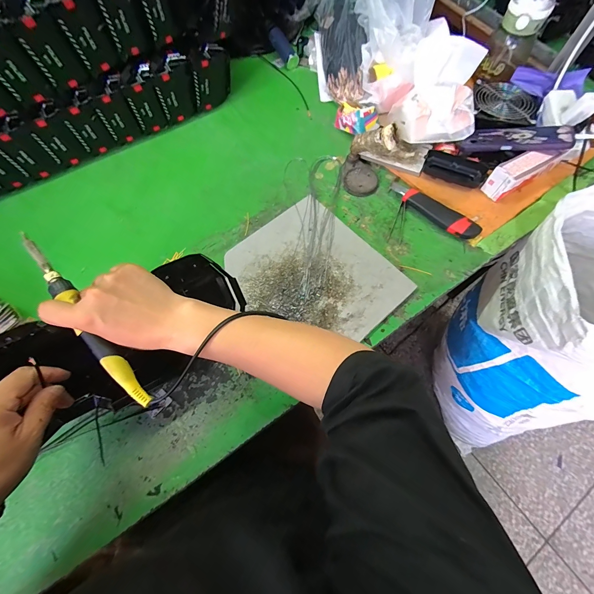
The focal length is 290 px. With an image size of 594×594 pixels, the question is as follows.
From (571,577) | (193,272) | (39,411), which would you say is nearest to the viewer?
(39,411)

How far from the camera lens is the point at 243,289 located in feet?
1.498

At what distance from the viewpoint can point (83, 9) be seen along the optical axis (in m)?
0.418

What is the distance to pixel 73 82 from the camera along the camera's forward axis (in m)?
0.477

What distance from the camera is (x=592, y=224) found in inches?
22.89

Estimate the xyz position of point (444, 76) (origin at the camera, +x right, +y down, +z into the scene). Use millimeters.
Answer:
(261, -390, 514)

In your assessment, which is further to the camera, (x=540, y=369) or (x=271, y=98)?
(x=271, y=98)

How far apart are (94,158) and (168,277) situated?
1.413ft

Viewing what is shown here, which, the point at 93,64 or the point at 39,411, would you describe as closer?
the point at 39,411

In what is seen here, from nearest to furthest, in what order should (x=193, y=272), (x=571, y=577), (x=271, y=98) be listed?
(x=193, y=272) → (x=271, y=98) → (x=571, y=577)

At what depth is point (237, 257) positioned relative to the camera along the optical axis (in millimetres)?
484

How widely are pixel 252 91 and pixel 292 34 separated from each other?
0.221 m

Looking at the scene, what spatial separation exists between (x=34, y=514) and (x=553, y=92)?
1075 mm

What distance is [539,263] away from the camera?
1.478 ft

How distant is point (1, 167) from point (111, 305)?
0.513 metres

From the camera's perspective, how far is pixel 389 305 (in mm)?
443

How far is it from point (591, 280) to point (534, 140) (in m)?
0.384

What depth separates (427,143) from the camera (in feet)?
1.872

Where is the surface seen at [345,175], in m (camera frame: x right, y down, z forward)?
(0.094, -0.235, 0.562)

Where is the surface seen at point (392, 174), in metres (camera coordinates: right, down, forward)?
(0.187, -0.240, 0.566)

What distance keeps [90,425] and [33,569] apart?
0.502 feet

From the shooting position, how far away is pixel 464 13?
80.5cm
